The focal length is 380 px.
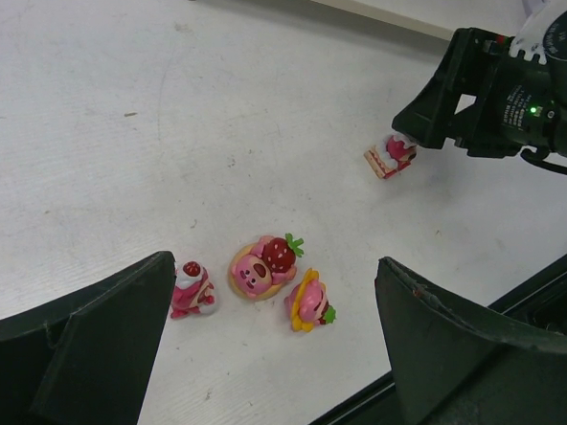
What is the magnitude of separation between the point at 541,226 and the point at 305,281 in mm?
400

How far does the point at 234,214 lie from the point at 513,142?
26.8cm

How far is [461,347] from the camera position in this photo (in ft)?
0.248

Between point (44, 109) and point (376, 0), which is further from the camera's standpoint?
point (376, 0)

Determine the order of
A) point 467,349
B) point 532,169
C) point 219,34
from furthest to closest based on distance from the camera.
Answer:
point 532,169 → point 219,34 → point 467,349

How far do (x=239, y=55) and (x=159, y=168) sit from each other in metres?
0.175

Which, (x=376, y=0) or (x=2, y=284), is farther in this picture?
(x=376, y=0)

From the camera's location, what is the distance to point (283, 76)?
458 mm

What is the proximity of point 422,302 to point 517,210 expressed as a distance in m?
0.512

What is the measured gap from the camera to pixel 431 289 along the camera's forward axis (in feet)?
0.341

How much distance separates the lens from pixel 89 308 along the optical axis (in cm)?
8.8

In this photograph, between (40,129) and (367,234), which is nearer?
(40,129)

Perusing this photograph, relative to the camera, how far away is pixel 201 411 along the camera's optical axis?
318 mm

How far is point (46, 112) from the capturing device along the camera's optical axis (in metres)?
0.354

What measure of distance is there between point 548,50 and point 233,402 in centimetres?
34.9

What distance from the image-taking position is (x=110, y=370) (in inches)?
3.80

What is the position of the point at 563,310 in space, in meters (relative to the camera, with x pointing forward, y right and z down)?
(0.481, 0.366, 0.128)

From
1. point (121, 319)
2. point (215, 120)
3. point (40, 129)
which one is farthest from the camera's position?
point (215, 120)

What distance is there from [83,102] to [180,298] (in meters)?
0.222

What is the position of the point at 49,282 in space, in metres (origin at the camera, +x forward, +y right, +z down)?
(0.311, -0.195, 0.059)

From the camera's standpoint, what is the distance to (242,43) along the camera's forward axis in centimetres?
45.4

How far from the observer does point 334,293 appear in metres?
0.391

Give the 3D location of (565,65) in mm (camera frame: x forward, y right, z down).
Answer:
(217, 164, -86)
